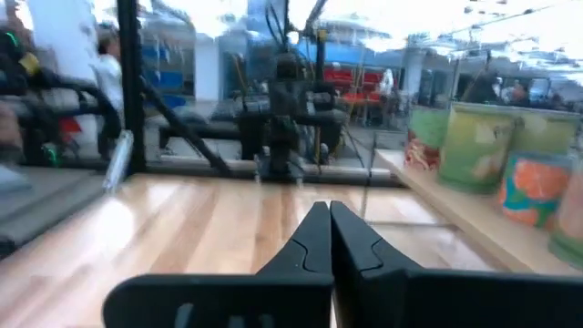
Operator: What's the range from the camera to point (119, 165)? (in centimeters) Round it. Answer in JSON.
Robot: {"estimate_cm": 67}
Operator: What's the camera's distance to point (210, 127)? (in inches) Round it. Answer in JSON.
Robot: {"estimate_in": 47}
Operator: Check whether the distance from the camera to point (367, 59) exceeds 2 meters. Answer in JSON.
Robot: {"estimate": true}
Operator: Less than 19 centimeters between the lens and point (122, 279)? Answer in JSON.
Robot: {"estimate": false}
